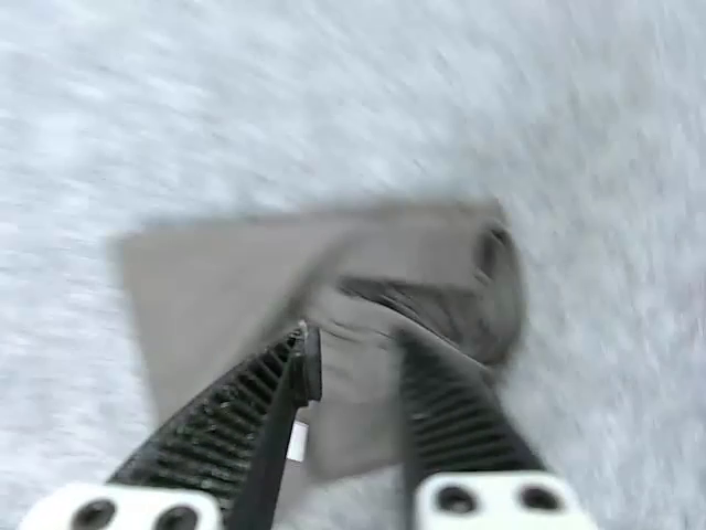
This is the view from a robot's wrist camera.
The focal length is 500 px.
sensor-to-point at 701,282 distance: 10 inches
the point at 534,437 → the point at 362,114 length: 7 inches
proximity winner the point at 560,465 vs the point at 286,171: the point at 286,171
distance from camera to the point at 150,411: 10 inches
viewer distance to the point at 362,114: 9 inches
distance from camera to the point at 534,437: 11 inches
